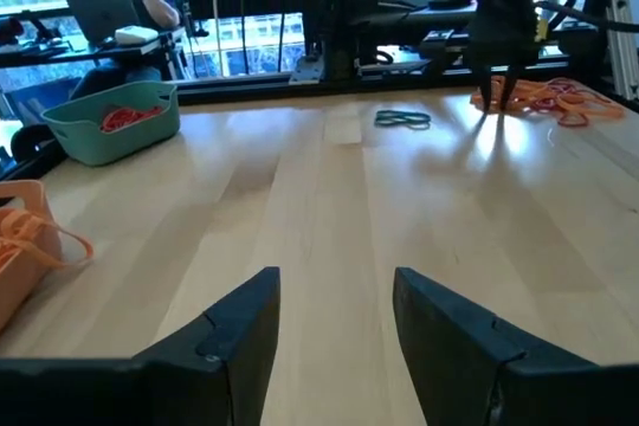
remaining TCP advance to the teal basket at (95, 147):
33.5 cm.
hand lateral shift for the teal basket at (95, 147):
Left by 24.9 cm.
